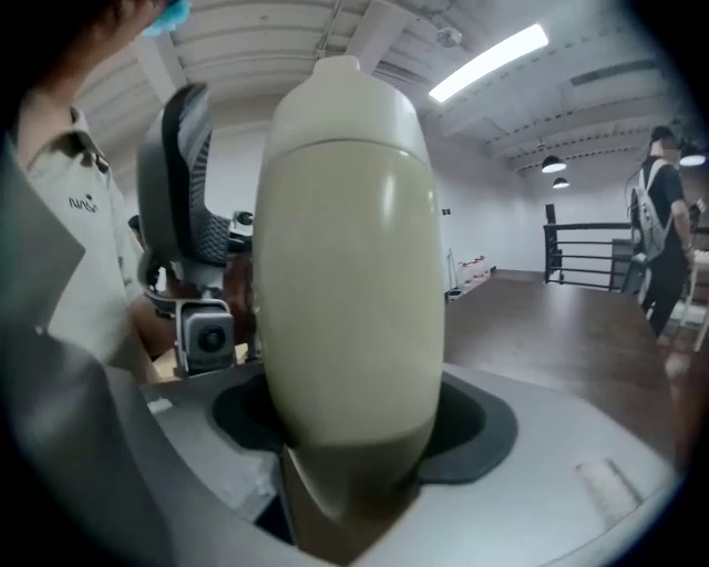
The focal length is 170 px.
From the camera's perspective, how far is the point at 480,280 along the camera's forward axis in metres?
2.32

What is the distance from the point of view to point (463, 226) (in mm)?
2308

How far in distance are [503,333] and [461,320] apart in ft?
0.50

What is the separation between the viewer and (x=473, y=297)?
26.03 inches

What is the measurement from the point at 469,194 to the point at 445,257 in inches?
50.01

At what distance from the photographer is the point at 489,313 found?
50.4cm

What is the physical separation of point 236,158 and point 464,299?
2080 mm

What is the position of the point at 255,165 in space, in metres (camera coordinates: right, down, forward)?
(-0.965, -1.078, 1.233)

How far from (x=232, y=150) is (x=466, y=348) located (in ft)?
7.17

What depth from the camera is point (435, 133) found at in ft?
6.37

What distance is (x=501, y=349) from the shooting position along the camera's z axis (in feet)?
1.10

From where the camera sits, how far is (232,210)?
3.987 ft

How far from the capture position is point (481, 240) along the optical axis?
2514 millimetres

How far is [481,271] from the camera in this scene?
2.32 metres

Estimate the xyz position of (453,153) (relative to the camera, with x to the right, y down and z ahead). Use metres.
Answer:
(1.535, -2.077, 2.117)

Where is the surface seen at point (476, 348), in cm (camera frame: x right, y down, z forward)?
(31.0, 17.7, 37.1)

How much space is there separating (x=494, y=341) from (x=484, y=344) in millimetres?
33
